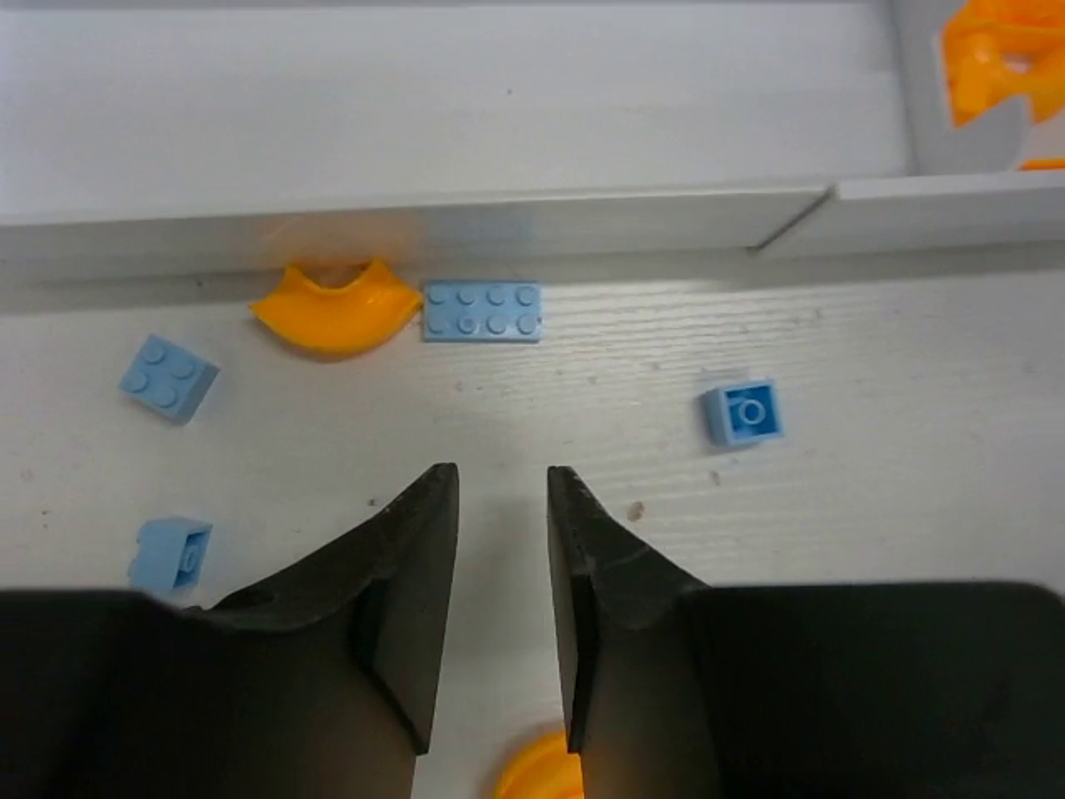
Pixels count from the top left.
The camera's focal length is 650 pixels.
Question: Would tapping the orange arch from the left move it closer to the middle of the image?
Answer: yes

Question: Compared with panning left, does panning the camera right carry less or more chance of the orange arch blocking the middle of the view?
Answer: less

